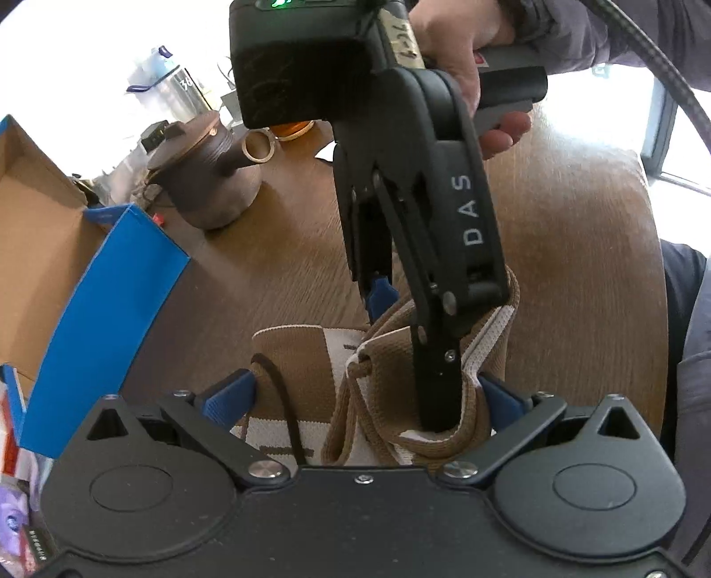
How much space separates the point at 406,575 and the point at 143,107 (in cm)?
79.3

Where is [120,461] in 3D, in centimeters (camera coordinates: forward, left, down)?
(5.1, 5.4, 3.7)

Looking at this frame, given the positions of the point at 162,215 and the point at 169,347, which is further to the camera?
the point at 162,215

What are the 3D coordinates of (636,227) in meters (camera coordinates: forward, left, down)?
(0.182, -0.206, -0.050)

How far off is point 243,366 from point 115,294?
0.608 ft

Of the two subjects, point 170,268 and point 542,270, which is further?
point 170,268

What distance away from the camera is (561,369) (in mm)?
157

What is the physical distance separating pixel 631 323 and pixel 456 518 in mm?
182

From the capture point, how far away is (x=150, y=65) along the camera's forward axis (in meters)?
0.442

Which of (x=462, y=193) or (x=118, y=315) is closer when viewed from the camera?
(x=462, y=193)

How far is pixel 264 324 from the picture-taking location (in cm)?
24.8

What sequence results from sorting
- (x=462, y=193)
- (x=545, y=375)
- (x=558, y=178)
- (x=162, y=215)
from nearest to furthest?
(x=462, y=193) < (x=545, y=375) < (x=558, y=178) < (x=162, y=215)

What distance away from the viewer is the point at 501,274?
85 millimetres

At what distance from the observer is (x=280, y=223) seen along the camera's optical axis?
0.307 metres

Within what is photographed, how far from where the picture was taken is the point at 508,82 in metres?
0.128

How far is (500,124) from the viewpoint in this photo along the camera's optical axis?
13.9 cm

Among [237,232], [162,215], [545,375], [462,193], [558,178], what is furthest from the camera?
[162,215]

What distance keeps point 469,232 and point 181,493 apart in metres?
0.090

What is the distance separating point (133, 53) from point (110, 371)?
642 mm

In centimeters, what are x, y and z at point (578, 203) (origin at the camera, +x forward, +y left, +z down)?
(20.7, -16.5, -6.9)

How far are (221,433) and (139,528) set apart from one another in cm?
3.5

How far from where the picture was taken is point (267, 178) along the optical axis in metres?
0.363

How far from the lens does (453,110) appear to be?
3.20 inches
